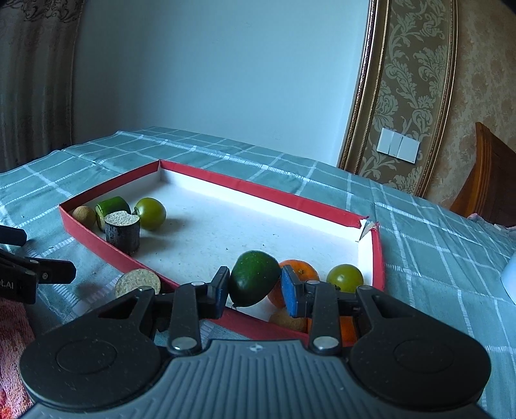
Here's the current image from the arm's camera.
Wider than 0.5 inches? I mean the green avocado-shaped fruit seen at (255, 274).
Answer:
yes
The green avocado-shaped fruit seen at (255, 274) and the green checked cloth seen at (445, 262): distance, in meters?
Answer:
0.339 meters or so.
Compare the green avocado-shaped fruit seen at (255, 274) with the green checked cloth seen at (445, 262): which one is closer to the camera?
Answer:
The green avocado-shaped fruit, by the look of it.
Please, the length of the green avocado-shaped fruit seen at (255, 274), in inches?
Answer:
Looks like 1.4 inches.
